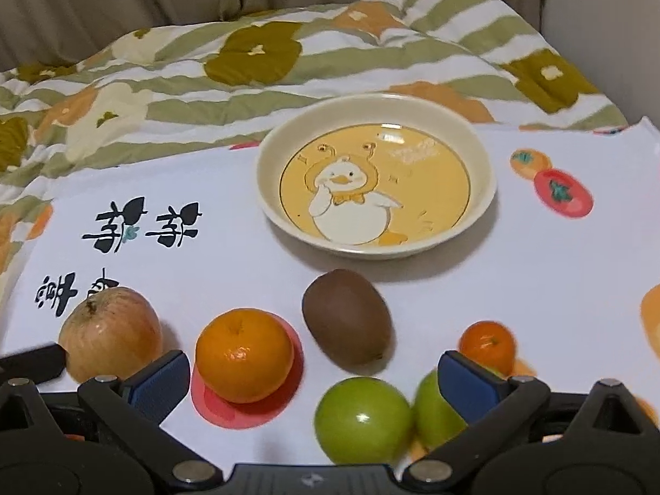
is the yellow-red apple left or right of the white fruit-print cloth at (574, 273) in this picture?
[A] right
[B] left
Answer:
[B]
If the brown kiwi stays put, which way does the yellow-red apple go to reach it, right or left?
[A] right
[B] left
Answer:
[A]
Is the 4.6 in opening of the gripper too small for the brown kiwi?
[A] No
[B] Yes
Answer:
[A]
